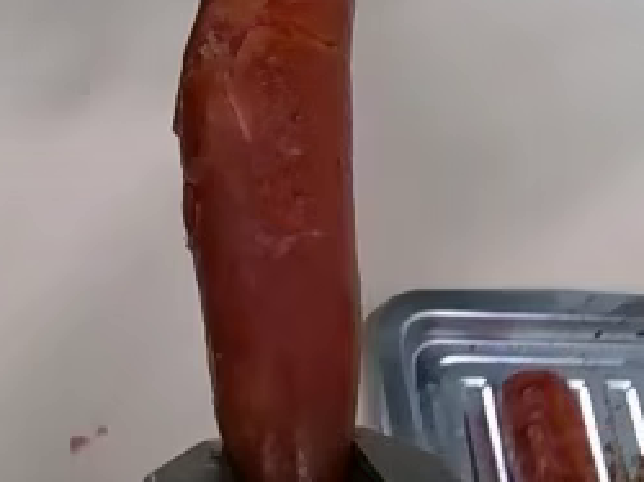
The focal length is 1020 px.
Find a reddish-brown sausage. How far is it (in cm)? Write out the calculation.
Location: (276, 204)
Endpoints: (184, 219), (354, 218)
Span in the image = √((354 − 184)² + (219 − 218)²) = 170 px
True span ≈ 1.6 cm
Distance from the camera = focal length × true span ÷ span in the image = 1020 × 1.6 ÷ 170 = 9.6 cm
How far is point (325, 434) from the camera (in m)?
0.09
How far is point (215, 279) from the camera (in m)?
0.09
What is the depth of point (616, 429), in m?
0.24
